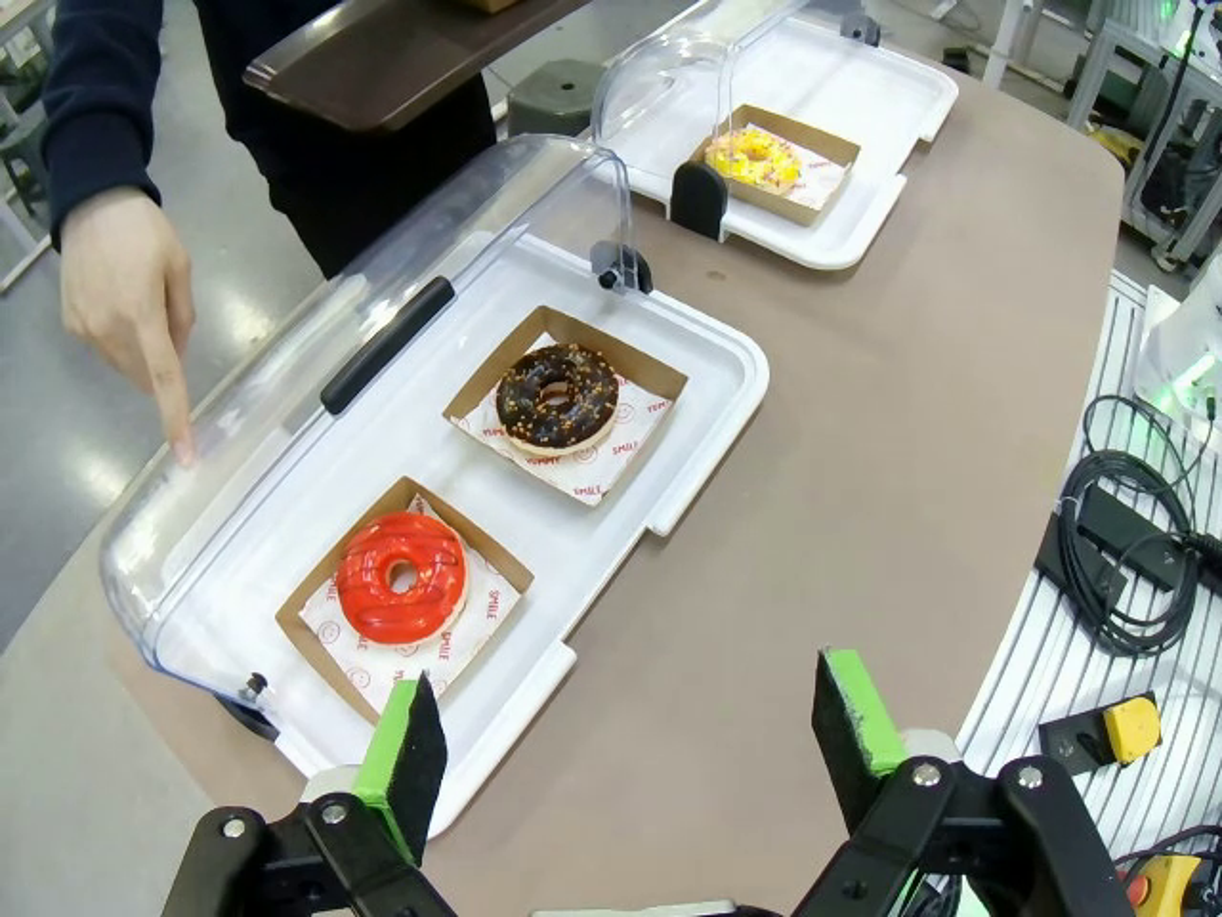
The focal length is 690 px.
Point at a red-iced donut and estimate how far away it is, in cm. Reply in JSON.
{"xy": [388, 616], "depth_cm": 43.6}
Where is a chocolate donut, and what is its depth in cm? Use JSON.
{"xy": [558, 400], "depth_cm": 51.6}
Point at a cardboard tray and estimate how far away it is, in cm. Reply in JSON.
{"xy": [405, 488], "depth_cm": 48.7}
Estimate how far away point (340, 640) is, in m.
0.460
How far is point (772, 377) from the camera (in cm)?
55.4
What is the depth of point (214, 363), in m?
1.773
